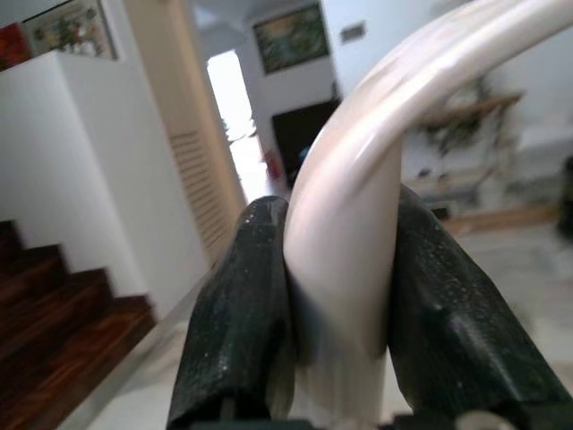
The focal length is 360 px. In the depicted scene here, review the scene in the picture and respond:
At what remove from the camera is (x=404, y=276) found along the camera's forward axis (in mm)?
61

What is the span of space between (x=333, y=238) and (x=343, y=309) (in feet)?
0.048

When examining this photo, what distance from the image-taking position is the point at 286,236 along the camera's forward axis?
65mm

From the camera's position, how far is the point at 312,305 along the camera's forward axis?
6.6 cm

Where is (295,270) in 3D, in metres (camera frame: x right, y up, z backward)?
(0.002, -0.011, -0.065)

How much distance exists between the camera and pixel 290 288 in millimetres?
67

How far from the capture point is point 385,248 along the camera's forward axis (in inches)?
2.42

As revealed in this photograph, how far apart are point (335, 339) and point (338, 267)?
16 millimetres

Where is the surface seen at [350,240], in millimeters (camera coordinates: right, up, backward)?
(11, -5, -60)

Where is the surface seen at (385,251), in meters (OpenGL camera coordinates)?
(0.017, -0.007, -0.061)

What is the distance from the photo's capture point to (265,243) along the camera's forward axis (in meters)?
0.066

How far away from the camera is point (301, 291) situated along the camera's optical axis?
0.217ft

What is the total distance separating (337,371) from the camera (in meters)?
0.071

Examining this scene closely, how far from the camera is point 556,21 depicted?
3.63 inches
